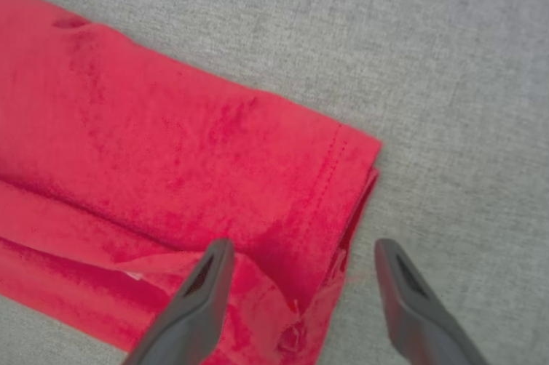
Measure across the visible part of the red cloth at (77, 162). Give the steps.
Actual size ≈ 12.5 cm
Endpoints: (18, 302), (130, 40)
Apparent size = sqrt((130 - 18)^2 + (302 - 40)^2) = 285 px
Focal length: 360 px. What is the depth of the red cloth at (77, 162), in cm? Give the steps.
Depth = focal length * actual size / apparent size = 360 * 12.5 / 285 = 15.8 cm
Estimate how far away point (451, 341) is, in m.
0.072
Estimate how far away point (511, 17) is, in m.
0.137
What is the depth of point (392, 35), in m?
0.141
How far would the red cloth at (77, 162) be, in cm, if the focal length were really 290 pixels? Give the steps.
Depth = focal length * actual size / apparent size = 290 * 12.5 / 285 = 12.7 cm
